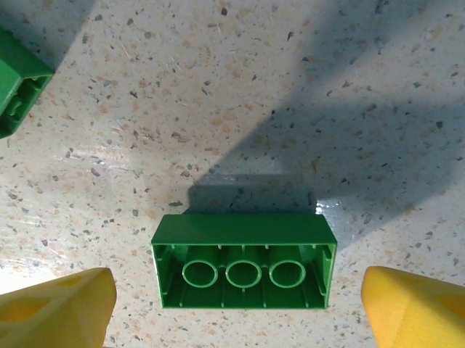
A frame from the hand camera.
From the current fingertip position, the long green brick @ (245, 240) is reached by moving 0.3 centimeters right, 0.8 centimeters up and 1.2 centimeters forward.
